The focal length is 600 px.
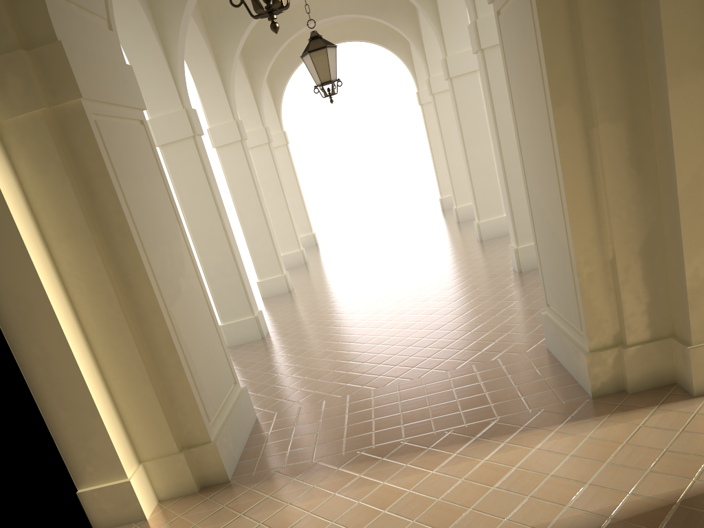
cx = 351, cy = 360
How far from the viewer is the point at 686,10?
4154 millimetres

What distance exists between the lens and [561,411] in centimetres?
540

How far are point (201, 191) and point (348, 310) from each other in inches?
129

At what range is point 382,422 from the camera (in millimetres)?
6189

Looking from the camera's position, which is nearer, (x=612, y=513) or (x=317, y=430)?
(x=612, y=513)

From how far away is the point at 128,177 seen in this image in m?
5.37

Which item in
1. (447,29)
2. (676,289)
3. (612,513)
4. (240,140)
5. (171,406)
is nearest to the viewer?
(612,513)

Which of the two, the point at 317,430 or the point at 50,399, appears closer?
the point at 50,399

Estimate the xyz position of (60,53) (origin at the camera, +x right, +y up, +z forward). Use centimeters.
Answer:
(-226, 239, 468)

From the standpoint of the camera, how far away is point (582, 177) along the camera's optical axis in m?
4.91

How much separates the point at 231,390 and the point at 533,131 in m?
4.08

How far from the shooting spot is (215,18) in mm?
12672

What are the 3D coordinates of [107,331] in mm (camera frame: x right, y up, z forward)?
(-2172, 252, 5351)

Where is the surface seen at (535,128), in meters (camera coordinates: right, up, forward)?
(1.63, 2.06, 5.35)

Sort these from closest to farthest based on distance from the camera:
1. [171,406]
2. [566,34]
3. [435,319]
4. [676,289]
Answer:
[566,34] → [676,289] → [171,406] → [435,319]

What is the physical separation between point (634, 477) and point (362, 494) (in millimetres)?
2059

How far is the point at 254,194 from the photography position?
13.8 meters

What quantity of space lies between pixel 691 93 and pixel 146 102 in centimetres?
813

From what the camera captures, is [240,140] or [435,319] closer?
[435,319]

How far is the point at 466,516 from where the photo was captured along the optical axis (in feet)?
14.2

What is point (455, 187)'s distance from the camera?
56.7 ft

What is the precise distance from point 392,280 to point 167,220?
699 cm

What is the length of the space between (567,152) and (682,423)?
2.33m
